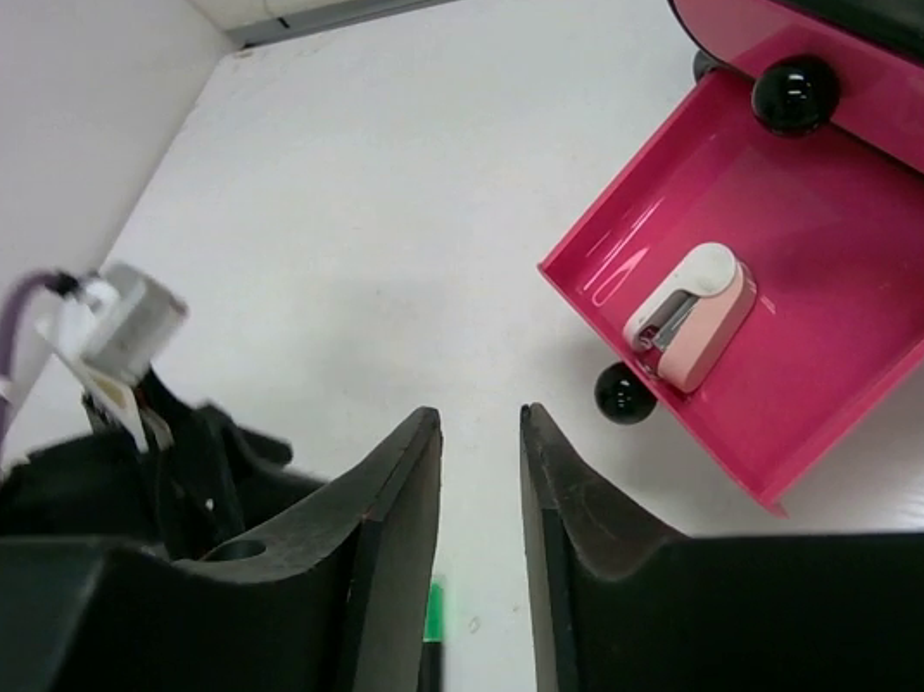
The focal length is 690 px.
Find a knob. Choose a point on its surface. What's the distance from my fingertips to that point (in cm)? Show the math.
Where the fingertips would meet: pixel (480, 419), depth ≈ 14.9 cm
Knob: pixel (795, 97), depth ≈ 23.9 cm
Forward = object depth − fingertip depth = 23.9 − 14.9 = 9.0 cm
Right of the fingertips ≈ 10.8 cm
Down from the fingertips ≈ -10.1 cm
Distance = √(forward² + right² + down²) = √(9.0² + 10.8² + (-10.1)²) = 17.3 cm
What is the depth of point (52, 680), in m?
0.031
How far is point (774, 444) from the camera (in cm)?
29.1
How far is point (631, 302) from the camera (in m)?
0.355
